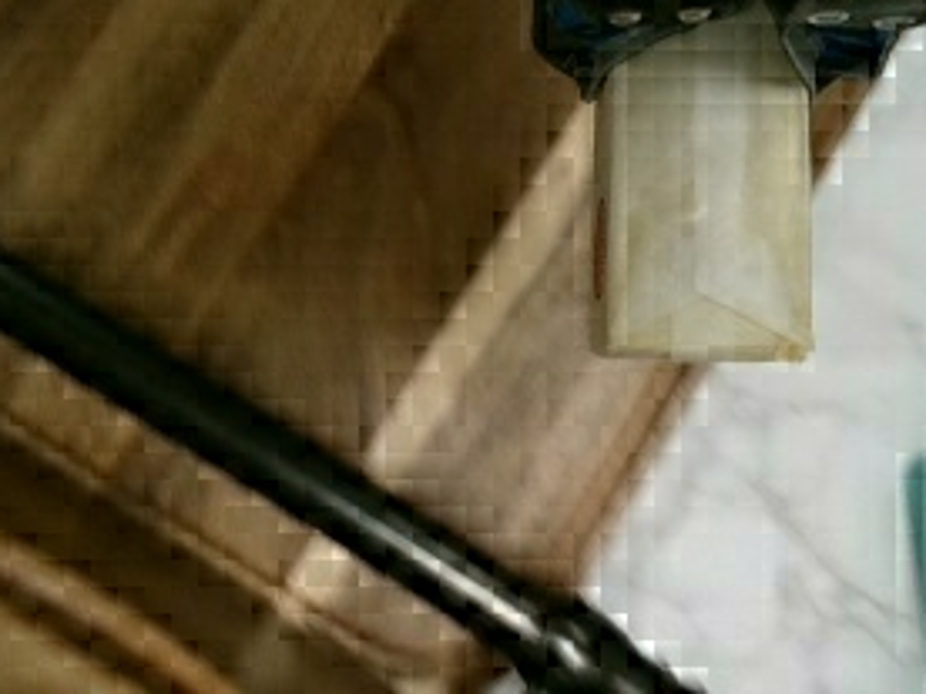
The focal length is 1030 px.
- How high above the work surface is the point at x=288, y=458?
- 2.5 inches
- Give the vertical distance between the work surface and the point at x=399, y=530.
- 2.5 inches
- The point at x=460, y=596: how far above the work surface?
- 2.6 inches
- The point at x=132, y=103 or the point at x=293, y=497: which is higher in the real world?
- the point at x=293, y=497
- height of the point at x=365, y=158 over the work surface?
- 0.0 inches
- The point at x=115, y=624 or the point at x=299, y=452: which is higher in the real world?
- the point at x=115, y=624
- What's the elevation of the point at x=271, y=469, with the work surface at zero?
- 2.5 inches
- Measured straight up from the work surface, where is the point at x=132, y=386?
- 2.5 inches
